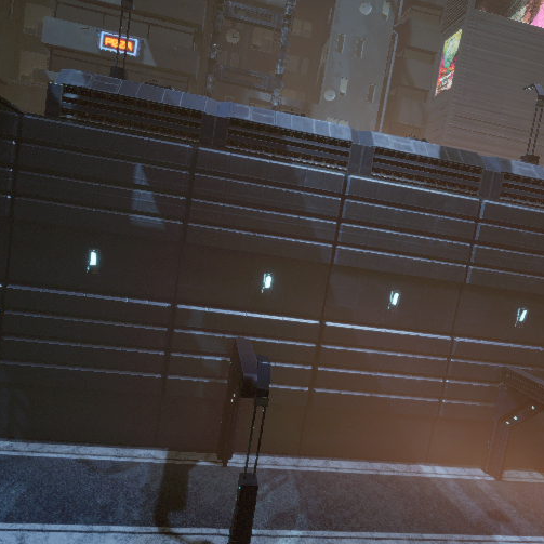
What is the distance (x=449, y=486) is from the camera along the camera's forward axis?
49.4 ft

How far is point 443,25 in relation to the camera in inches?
1082

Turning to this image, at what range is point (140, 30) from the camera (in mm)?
20287

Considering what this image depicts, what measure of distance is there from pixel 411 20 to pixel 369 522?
3323 centimetres

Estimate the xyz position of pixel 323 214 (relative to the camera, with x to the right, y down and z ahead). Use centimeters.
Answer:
(203, -229, 1369)

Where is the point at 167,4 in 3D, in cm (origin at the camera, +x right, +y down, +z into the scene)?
(-637, -1620, 2005)

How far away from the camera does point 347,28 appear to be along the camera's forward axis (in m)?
25.1

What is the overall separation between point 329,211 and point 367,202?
1645 millimetres

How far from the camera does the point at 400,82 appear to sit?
2785 cm

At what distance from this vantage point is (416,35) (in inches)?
1085

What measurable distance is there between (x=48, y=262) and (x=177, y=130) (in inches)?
270

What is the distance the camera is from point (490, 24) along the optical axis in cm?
2540

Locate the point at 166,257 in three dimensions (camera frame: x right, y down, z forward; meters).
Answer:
(-4.07, -0.56, 13.05)

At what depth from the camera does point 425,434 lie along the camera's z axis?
16156 mm

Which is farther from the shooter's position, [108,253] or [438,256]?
[438,256]

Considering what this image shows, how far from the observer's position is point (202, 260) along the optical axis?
43.6ft

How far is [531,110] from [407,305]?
2294 cm

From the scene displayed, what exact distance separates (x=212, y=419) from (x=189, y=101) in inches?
498

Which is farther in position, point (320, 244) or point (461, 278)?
point (461, 278)

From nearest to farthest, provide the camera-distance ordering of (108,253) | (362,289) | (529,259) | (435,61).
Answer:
(108,253)
(362,289)
(529,259)
(435,61)

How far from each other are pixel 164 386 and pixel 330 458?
308 inches

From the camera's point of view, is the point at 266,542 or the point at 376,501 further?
the point at 376,501

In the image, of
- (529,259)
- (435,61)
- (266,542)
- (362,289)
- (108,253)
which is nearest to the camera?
(266,542)
